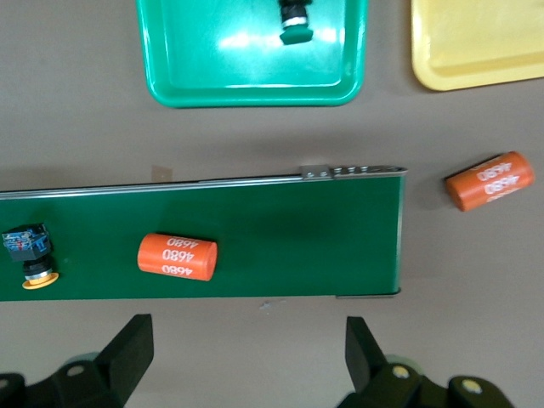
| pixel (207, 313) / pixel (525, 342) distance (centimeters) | 48.7 |
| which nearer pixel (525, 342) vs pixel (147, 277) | pixel (147, 277) |
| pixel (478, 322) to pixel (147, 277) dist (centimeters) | 47.9 |
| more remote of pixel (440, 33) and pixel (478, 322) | pixel (478, 322) |
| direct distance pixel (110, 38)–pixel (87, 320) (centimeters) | 44.2 |
